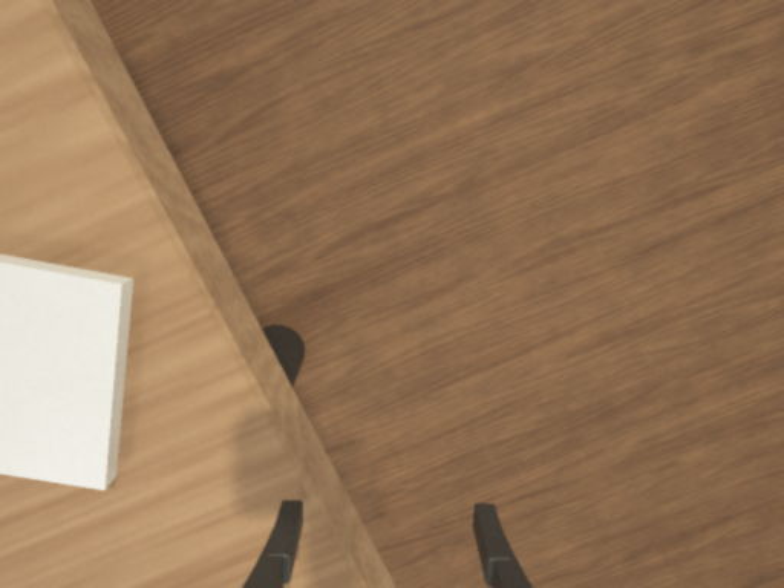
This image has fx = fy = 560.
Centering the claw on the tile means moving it 9 centimetres left and 5 centimetres up.
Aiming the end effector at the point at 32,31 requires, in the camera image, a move up.
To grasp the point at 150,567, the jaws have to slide left.
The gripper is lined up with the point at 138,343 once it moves 7 centimetres left and 5 centimetres up.
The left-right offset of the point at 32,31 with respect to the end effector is 9 centimetres left.
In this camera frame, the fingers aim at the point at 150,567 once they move down.
